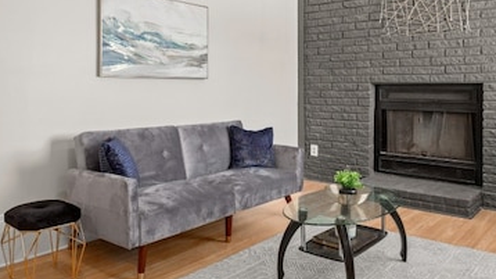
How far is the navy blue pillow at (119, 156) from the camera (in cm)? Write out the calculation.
Opposite edges: (102, 142), (137, 179)
Real size ≈ 32.8 cm
Apparent size = √((137 − 102)² + (179 − 142)²) = 51 px
Focal length ≈ 470 px
Distance = focal length × real size ÷ apparent size = 470 × 32.8 ÷ 51 = 302.3 cm
